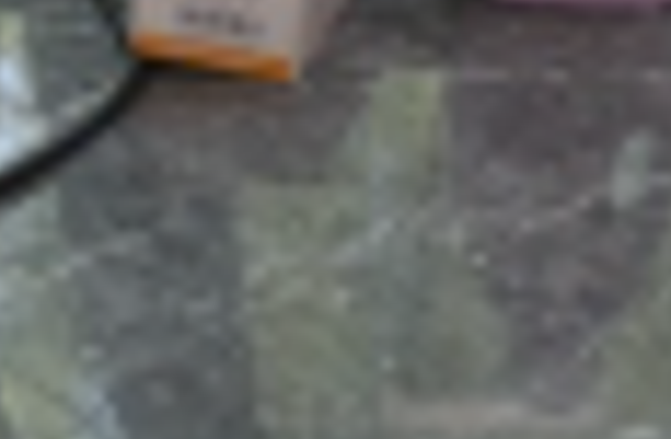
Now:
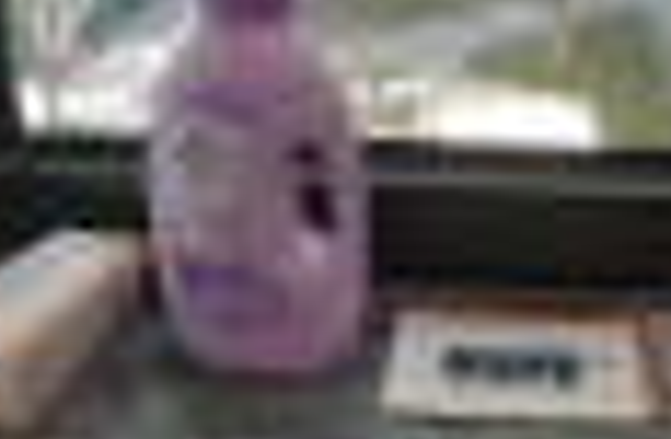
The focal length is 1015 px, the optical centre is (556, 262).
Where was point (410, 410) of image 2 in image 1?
out of view
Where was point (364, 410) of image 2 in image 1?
out of view
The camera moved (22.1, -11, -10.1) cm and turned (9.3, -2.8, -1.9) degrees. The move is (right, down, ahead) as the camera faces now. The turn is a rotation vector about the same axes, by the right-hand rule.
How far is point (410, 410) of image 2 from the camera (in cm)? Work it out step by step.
Same point in image 1: out of view, so can't triangulate
Depth by eye ≈ 56.9 cm
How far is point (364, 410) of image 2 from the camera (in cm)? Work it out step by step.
Same point in image 1: out of view, so can't triangulate
Depth by eye ≈ 57.0 cm
